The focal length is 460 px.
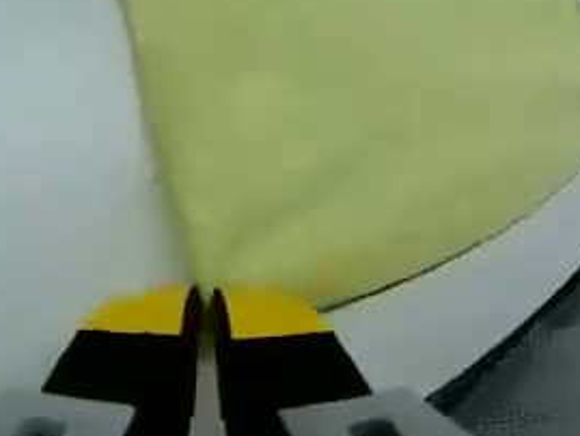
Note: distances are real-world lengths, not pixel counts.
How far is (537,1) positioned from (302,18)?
0.684 ft

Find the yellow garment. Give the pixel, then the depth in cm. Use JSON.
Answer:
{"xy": [352, 18], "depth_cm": 18.6}

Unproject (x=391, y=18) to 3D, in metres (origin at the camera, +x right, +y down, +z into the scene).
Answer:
(0.051, -0.090, 0.197)

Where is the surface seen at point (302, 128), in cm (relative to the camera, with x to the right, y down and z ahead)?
(0.5, -3.2, 16.5)

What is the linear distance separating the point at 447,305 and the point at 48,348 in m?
0.153

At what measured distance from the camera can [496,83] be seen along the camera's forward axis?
8.72 inches

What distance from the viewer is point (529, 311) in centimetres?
21.2

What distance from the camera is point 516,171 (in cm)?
21.8

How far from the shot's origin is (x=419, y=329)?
180mm

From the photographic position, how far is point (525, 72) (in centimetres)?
23.6

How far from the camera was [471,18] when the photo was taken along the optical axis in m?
0.225

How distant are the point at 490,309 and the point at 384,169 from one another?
0.090 metres

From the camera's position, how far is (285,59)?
0.551 feet

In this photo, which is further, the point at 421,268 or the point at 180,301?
the point at 421,268

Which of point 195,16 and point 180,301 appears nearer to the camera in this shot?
point 180,301

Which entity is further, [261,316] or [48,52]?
[48,52]

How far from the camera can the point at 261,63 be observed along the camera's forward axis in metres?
0.164

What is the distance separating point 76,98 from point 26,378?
0.311 ft
